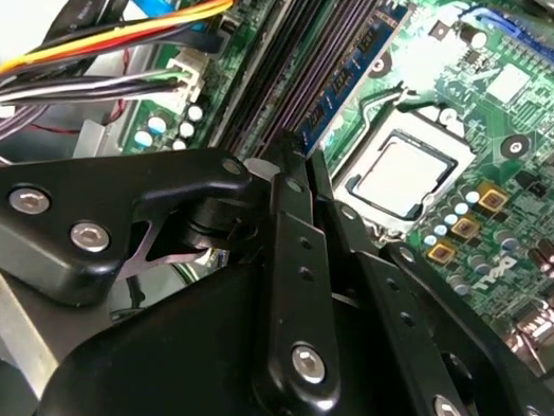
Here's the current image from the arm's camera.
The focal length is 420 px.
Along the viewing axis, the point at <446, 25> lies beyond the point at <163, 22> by 4 cm.
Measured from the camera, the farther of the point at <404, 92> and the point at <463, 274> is the point at <463, 274>.
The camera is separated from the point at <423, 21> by 16 cm.
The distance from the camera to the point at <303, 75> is 17 cm.
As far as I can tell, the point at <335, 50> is 16 cm from the camera.
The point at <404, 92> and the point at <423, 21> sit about 3 cm from each other.
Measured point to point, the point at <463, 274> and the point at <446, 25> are 13 cm apart.
